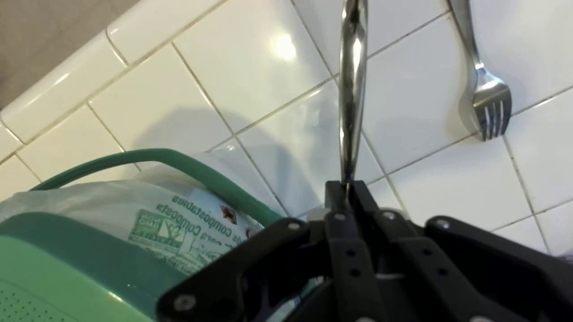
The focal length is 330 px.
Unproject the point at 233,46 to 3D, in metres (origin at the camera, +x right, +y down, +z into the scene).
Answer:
(-0.050, -0.107, 0.301)

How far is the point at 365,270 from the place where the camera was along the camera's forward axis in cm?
9.0

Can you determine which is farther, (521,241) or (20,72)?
(20,72)

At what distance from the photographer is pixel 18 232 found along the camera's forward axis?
0.132 meters

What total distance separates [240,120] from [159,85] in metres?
0.085

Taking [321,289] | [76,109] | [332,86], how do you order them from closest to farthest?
1. [321,289]
2. [332,86]
3. [76,109]

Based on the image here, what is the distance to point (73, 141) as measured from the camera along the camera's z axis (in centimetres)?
35.1

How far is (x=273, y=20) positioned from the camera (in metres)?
0.289

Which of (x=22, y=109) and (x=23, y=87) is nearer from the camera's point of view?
(x=22, y=109)

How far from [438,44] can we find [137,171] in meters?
0.325

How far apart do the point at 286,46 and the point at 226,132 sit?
0.103 metres

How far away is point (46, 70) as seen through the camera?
4.379 feet

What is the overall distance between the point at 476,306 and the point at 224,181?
20.3 cm

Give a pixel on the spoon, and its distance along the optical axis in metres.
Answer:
(353, 90), 0.152 metres

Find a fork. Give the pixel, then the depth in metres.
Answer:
[490,95], 0.287 metres

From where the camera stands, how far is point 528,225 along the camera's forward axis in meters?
0.345

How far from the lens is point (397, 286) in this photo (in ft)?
0.304

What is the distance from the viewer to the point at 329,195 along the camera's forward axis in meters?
0.154

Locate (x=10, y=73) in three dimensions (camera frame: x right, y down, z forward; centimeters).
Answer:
(-114.3, -37.1, 135.0)

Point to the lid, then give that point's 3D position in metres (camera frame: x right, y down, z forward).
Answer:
(31, 277), at (-0.103, 0.046, 0.131)
